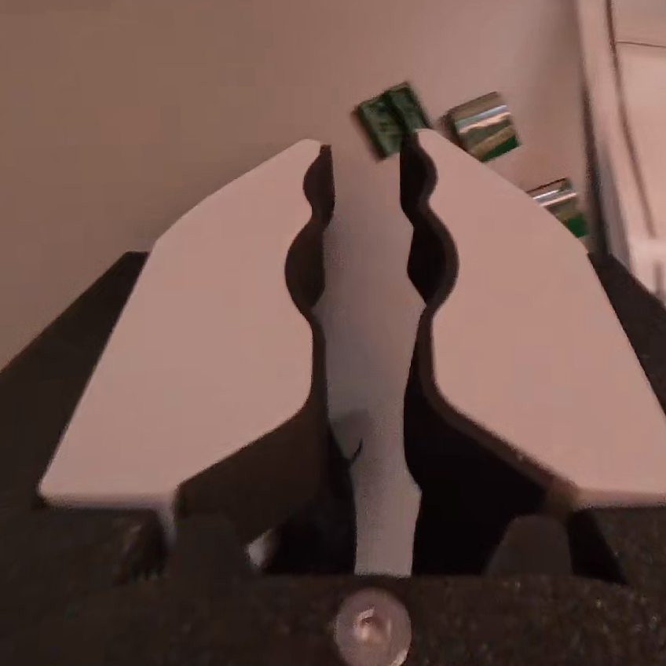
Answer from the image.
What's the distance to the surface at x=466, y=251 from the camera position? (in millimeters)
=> Approx. 92 millimeters.
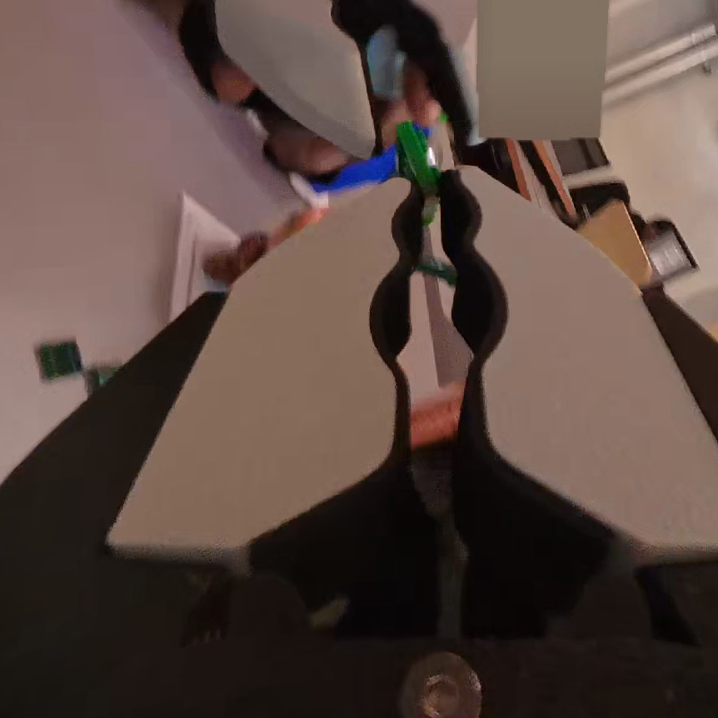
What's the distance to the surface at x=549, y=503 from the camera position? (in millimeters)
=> Approx. 69 millimeters.
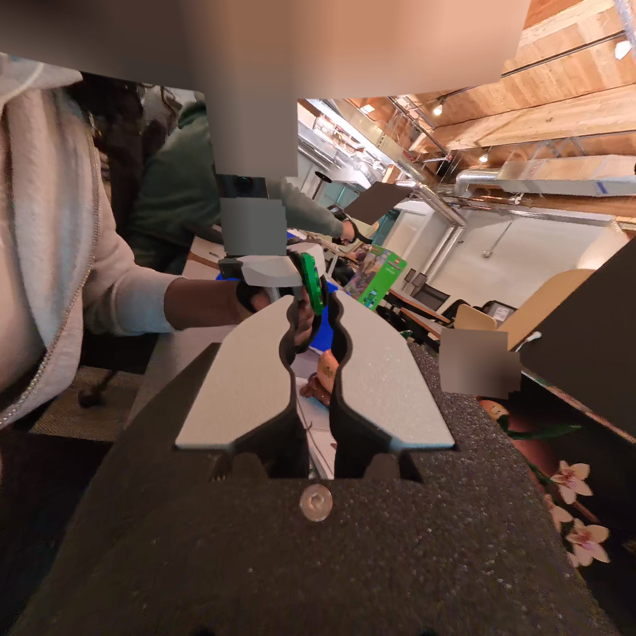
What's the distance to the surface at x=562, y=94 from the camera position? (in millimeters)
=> Approx. 2950 millimeters.
